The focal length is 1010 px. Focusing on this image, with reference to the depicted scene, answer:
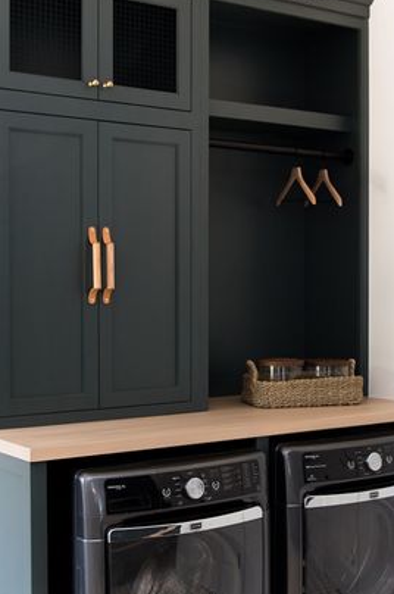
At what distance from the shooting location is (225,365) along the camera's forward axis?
3.92 meters

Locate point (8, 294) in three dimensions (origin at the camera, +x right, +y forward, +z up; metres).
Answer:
(-0.56, 3.02, 0.01)

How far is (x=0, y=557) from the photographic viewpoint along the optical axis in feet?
9.40

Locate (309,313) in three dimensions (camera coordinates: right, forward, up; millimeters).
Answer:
(458, 4108, -69)

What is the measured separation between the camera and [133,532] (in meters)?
2.71

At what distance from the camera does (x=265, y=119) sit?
3589 millimetres

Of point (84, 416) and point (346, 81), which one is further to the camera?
point (346, 81)

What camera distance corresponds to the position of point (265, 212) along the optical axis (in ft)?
13.1

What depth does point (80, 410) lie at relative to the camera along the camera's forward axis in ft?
10.3

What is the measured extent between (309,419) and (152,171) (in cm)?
95

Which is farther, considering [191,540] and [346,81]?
[346,81]

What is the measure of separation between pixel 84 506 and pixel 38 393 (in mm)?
519

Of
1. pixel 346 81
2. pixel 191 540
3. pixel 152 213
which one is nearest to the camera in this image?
pixel 191 540

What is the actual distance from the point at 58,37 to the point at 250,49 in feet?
3.30

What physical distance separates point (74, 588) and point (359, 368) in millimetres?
1563

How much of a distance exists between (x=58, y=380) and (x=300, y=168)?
4.55 ft

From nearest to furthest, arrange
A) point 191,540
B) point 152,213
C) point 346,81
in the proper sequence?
point 191,540 < point 152,213 < point 346,81

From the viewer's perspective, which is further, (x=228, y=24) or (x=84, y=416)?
(x=228, y=24)

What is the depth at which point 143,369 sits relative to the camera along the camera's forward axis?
3.30 metres

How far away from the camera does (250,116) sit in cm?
355

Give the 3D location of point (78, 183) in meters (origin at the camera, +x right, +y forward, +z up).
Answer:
(-0.37, 3.15, 0.35)

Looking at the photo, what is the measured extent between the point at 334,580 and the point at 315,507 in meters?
0.25

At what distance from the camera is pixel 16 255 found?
305 cm
